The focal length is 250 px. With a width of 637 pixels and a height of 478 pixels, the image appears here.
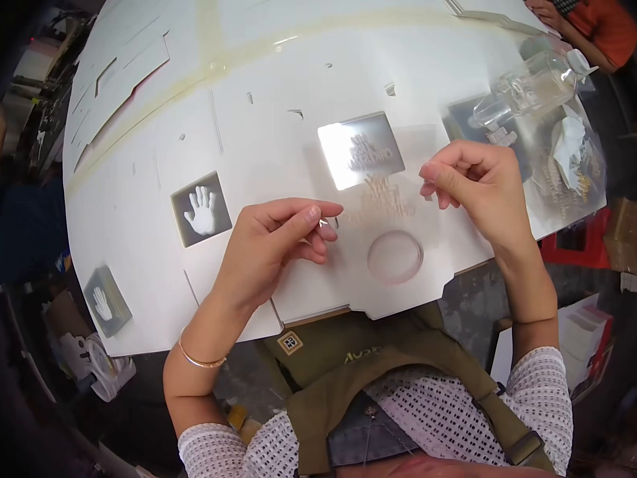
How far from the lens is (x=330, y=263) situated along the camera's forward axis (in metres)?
0.295

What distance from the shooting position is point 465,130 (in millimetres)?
249

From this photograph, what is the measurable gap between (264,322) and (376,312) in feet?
0.492

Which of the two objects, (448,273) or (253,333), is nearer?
(448,273)

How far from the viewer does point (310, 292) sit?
0.306m

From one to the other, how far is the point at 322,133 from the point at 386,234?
0.478 ft

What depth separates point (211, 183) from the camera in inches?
11.55

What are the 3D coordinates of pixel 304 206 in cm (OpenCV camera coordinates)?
(-1.2, -2.8, 21.1)

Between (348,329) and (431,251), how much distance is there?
19.2 centimetres

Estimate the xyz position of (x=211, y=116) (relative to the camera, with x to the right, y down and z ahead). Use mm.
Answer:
(-149, -167, 283)

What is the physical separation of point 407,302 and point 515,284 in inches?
5.66

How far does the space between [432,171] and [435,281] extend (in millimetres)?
166

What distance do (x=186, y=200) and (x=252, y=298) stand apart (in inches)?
7.27

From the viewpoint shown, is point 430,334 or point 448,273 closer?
point 448,273

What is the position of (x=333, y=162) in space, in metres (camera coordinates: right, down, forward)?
(0.016, -0.090, 0.279)

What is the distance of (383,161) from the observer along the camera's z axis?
0.911 ft

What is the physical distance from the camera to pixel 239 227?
210 mm

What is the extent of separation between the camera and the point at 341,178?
28.0cm

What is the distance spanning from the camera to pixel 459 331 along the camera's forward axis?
1.082m

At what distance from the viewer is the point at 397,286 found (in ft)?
0.957
